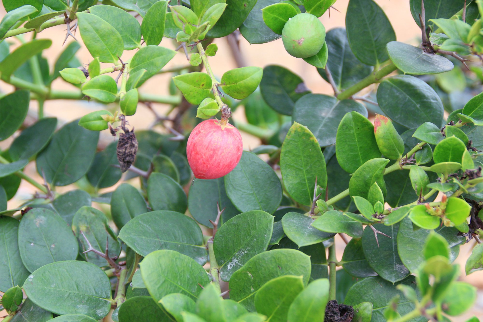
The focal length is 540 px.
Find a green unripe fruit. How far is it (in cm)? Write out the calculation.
Location: (303, 35)
Edge pixels: (292, 55), (314, 15)
Apparent span = √((314 - 292)² + (55 - 15)²) = 46 px
True span ≈ 1.7 cm
Distance = focal length · true span / apparent span = 540 · 1.7 / 46 = 20.0 cm
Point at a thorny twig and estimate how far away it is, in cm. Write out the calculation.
Location: (101, 253)
Edge pixels: (80, 233), (120, 268)
Apparent span = √((120 - 80)² + (268 - 233)²) = 53 px
True span ≈ 2.4 cm
Distance = focal length · true span / apparent span = 540 · 2.4 / 53 = 24.5 cm
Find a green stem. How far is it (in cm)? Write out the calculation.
Location: (210, 74)
Edge pixels: (198, 42), (221, 107)
Apparent span = √((221 - 198)² + (107 - 42)²) = 69 px
True span ≈ 2.6 cm
Distance = focal length · true span / apparent span = 540 · 2.6 / 69 = 20.3 cm
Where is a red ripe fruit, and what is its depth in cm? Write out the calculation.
Location: (213, 149)
Edge pixels: (198, 178), (227, 123)
Apparent span = √((227 - 198)² + (178 - 123)²) = 62 px
True span ≈ 2.4 cm
Distance = focal length · true span / apparent span = 540 · 2.4 / 62 = 20.9 cm
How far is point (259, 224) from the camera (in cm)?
20.8
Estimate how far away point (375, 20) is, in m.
0.256
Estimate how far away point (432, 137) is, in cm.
20.7
